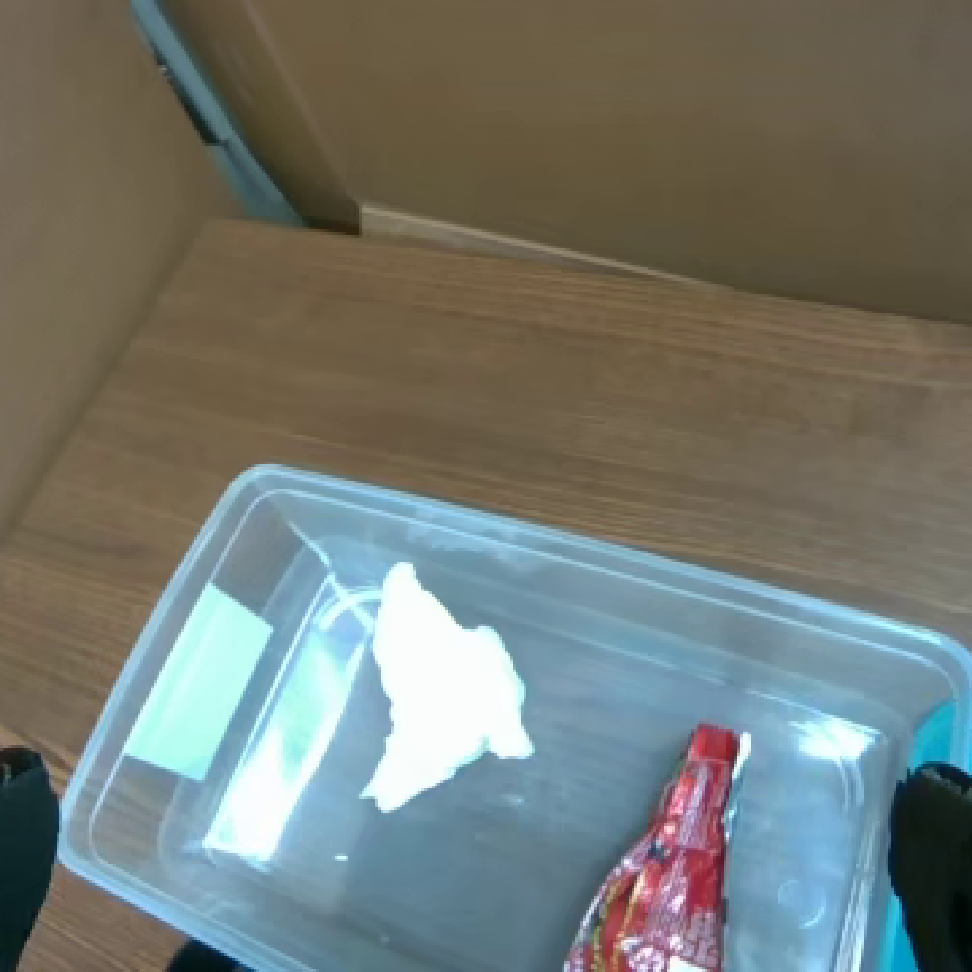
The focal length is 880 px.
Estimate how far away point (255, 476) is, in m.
0.41
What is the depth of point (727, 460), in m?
0.47
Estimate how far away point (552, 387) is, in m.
0.52
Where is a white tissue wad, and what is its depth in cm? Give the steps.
Position in the image: (449, 676)
Edge pixels: (383, 686), (524, 696)
Span in pixels = √((524 - 383)² + (696 - 686)²) = 141 px
Actual span ≈ 6.4 cm
Depth = focal length × actual span / span in pixels = 880 × 6.4 / 141 = 39.9 cm
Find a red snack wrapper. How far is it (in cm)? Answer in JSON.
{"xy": [652, 922], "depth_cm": 34.5}
